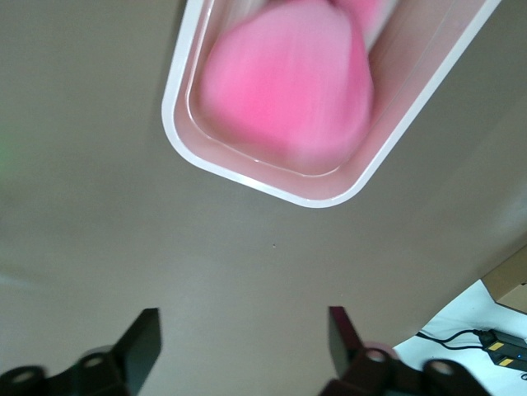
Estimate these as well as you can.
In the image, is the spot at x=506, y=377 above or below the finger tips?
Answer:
below
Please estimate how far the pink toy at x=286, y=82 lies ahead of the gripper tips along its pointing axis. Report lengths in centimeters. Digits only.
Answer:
19.3
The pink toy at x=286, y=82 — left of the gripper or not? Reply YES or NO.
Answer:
NO
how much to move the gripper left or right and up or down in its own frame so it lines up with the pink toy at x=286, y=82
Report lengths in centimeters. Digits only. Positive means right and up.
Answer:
3.5, 16.2
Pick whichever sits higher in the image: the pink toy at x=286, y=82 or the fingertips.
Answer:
the pink toy at x=286, y=82
